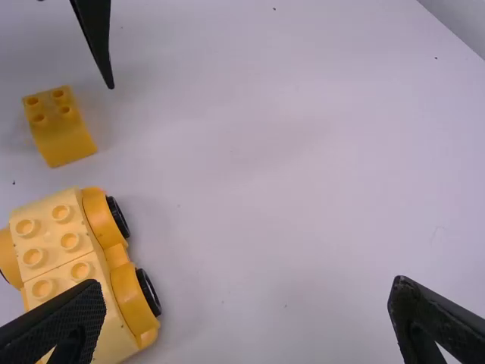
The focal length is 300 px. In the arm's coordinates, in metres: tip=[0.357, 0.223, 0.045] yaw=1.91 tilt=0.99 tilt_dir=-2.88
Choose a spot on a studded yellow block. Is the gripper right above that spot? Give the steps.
Studded yellow block: at (63, 139)
Spot straight below the gripper: (230, 322)
Offset right in the picture ~ -0.112 m
Offset up in the picture ~ 0.106 m
Picture right, in the arm's axes = (cos(yaw), sin(yaw)) = (cos(1.91), sin(1.91)) = (-0.333, 0.943)
Picture up, in the arm's axes = (-sin(yaw), cos(yaw)) = (-0.943, -0.333)
Move = offset right * picture right + offset up * picture up = -0.112 * (-0.333, 0.943) + 0.106 * (-0.943, -0.333) = (-0.063, -0.141) m
Target = tip + move = (0.357, 0.223) + (-0.063, -0.141) = (0.294, 0.082) m
Distance to move = sqrt((-0.063)**2 + (-0.141)**2) = 0.154 m
Lined up (within 0.02 m)? 0.154 >= 0.02, so no
